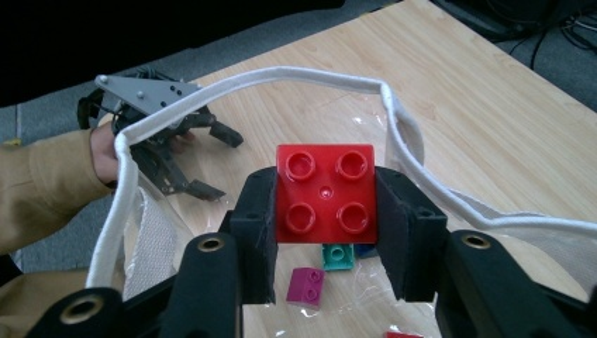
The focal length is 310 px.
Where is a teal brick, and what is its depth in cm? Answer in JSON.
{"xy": [338, 257], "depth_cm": 30.2}
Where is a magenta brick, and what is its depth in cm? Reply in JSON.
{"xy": [304, 288], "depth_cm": 28.0}
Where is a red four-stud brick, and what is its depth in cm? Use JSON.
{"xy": [325, 192], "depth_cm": 9.8}
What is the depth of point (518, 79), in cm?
43.8
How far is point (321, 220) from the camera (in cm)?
9.6
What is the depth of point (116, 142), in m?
0.160
